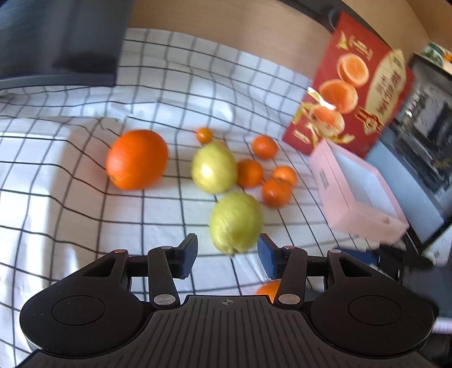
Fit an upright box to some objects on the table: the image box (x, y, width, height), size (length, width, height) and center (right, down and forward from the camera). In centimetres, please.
- green pomelo: [209, 192, 54, 63], [5.3, 5.0, 5.6], [0.6, 4.8, 21.9] cm

